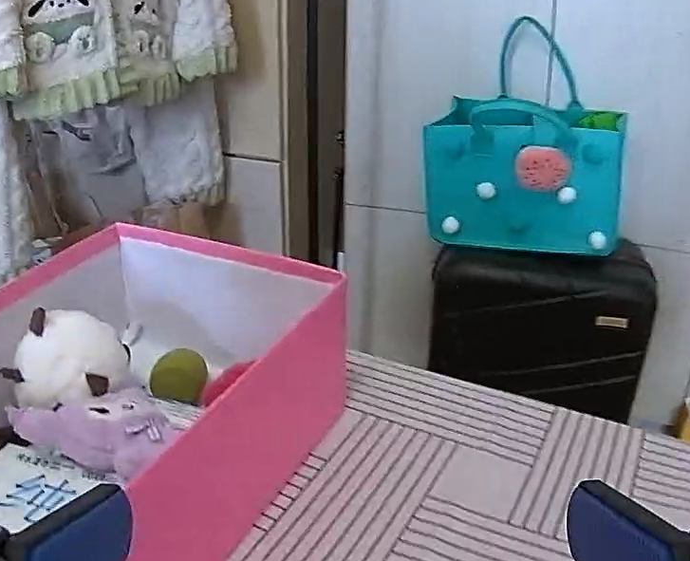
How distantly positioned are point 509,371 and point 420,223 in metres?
0.339

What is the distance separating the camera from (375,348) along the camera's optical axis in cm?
142.7

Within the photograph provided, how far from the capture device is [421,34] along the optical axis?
1.147m

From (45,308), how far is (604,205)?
802mm

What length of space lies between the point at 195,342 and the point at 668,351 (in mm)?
1013

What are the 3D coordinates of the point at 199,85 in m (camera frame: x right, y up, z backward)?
(-0.286, 0.388, -1.352)

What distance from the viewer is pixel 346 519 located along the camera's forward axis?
415mm

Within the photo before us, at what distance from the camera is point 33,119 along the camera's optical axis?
1.029 metres

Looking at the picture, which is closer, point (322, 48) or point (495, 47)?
point (495, 47)

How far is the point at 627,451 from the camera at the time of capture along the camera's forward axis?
1.548 feet

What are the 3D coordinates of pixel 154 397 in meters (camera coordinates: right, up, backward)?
(-0.136, -0.082, -0.487)

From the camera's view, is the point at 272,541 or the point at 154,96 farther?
the point at 154,96

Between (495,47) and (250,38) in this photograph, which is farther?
(250,38)

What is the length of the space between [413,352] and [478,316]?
1.156ft

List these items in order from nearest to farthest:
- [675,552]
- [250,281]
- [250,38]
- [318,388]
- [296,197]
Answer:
[675,552], [318,388], [250,281], [250,38], [296,197]

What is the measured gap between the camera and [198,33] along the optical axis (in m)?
1.209

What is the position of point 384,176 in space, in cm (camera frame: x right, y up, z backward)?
(7.2, 18.9, -127.1)

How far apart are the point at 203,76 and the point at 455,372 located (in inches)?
29.73

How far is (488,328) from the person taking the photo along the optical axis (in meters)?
1.076

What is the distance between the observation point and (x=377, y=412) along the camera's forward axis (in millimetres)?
511

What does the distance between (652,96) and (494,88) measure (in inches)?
10.56

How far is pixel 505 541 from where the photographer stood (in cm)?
39.7

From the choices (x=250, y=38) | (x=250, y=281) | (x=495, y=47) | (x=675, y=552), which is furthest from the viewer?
(x=250, y=38)
